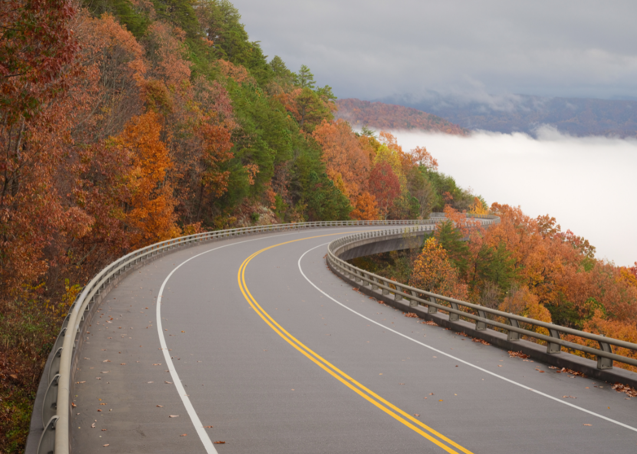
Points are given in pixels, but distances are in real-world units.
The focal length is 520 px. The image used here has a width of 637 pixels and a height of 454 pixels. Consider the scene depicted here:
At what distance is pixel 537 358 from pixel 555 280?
6243cm

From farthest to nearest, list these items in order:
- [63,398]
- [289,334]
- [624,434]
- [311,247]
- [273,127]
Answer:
[273,127] → [311,247] → [289,334] → [624,434] → [63,398]

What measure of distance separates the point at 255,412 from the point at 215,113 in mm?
45503

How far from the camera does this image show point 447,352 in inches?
514

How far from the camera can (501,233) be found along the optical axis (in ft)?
249

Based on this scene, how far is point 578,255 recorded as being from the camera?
7956cm

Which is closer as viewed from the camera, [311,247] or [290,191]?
[311,247]

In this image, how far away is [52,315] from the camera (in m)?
18.6

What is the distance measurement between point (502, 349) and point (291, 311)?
7498 millimetres

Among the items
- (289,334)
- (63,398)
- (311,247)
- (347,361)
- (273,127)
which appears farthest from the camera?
(273,127)

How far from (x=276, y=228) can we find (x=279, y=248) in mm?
17622

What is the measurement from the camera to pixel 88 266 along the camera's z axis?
3512 cm

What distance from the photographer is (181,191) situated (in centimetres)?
5066

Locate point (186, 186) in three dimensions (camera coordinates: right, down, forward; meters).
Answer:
(-12.89, -3.93, 50.31)

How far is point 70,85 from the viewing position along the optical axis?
13.5 metres

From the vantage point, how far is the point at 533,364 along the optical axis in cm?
1195

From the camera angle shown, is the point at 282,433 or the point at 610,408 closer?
the point at 282,433

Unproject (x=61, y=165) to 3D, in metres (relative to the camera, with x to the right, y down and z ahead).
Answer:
(-13.05, -3.10, 26.20)

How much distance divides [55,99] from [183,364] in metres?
12.2

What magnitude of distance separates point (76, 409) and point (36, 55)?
317 inches

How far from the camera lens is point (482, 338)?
47.7 feet

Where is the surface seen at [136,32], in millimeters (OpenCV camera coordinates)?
(-18177, -19473, 51625)
